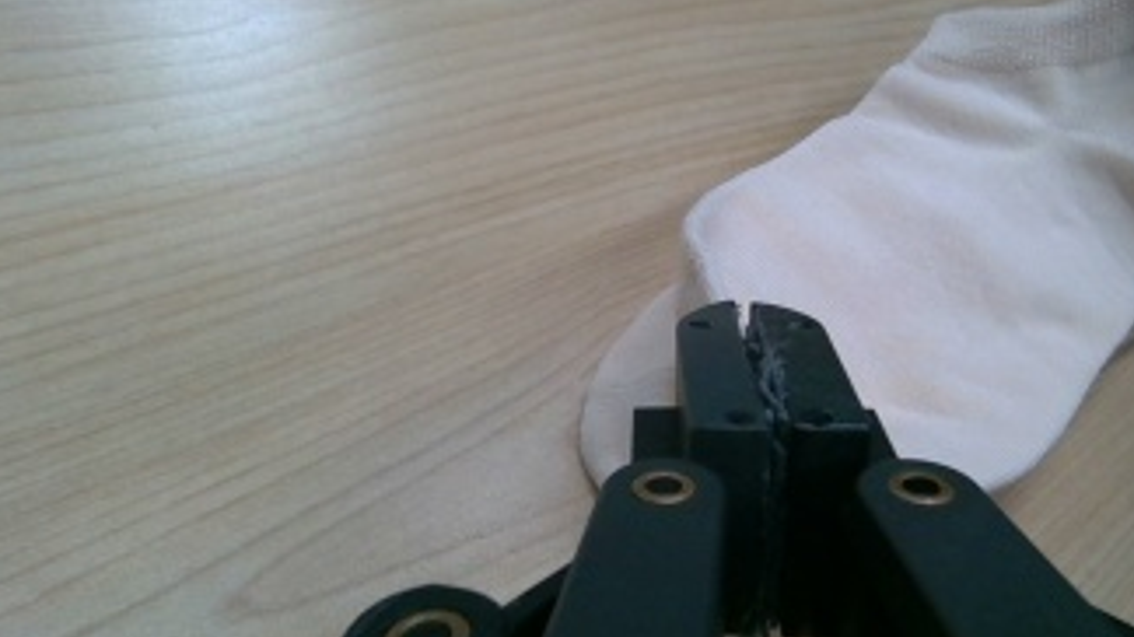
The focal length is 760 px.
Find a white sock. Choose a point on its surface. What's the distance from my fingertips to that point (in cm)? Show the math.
Where the fingertips would meet: pixel (737, 400), depth: about 11.2 cm
White sock: pixel (974, 225), depth: about 18.4 cm
Forward = object depth - fingertip depth = 18.4 - 11.2 = 7.2 cm
Right of the fingertips: about 6.5 cm
Down from the fingertips: about -3.8 cm
Total distance = sqrt(forward^2 + right^2 + down^2) = sqrt(7.2^2 + 6.5^2 + (-3.8)^2) = 10.4 cm
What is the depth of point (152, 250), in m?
0.136
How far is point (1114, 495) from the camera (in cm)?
17.7
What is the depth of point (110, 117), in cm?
14.9
